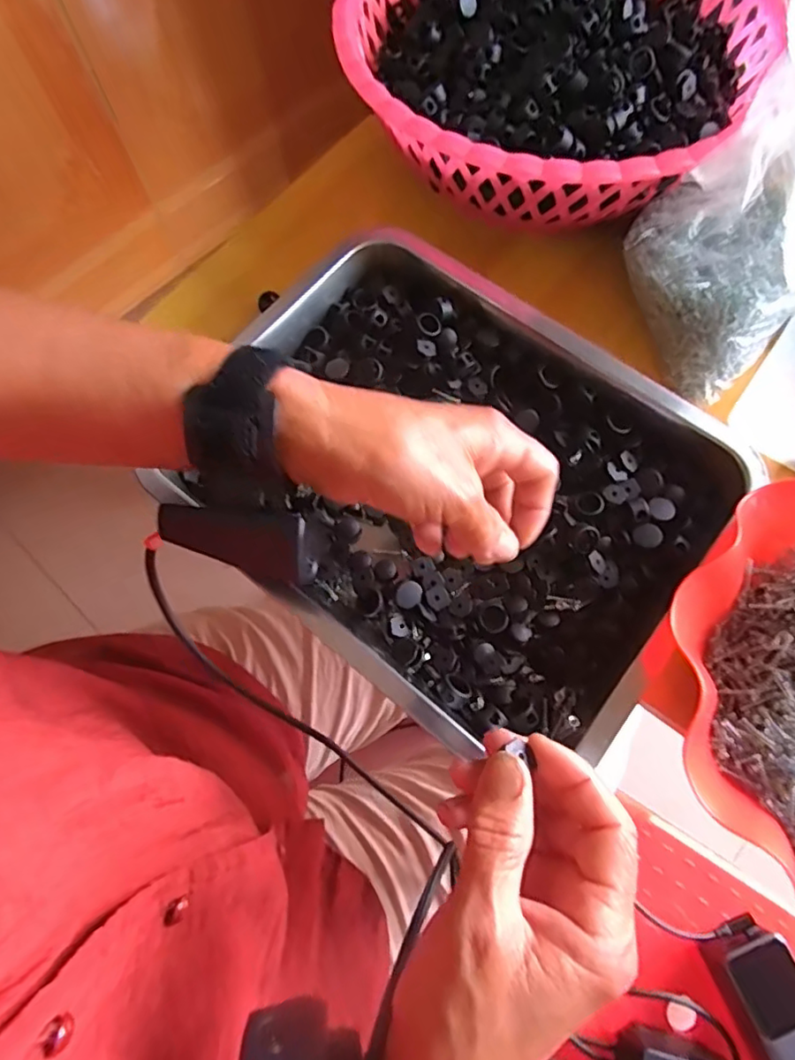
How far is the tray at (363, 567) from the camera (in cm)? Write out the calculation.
Edges: (139, 471), (602, 760)
True size ≈ 33.6 cm
Size in the image = √((602 - 139)² + (760 - 471)²) = 546 px
Focal length ≈ 580 px
Depth = focal length · true size / size in the image = 580 · 33.6 / 546 = 35.7 cm
